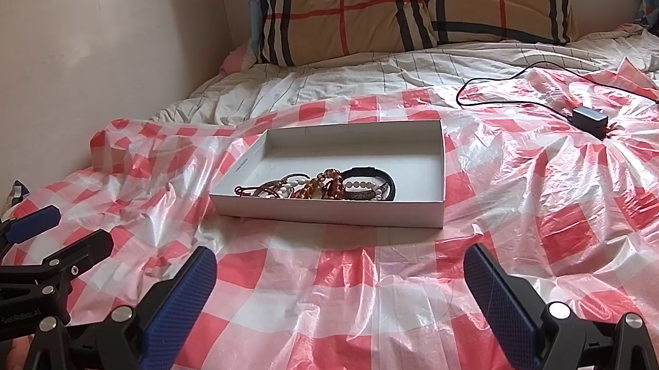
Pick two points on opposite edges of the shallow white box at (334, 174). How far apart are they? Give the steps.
Real span: about 30.1 cm
Edges: (224, 174), (445, 174)
Span in the image = 445 - 224 = 221 px
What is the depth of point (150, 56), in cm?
87.4
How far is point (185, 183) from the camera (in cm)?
44.5
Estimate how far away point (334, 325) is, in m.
0.208
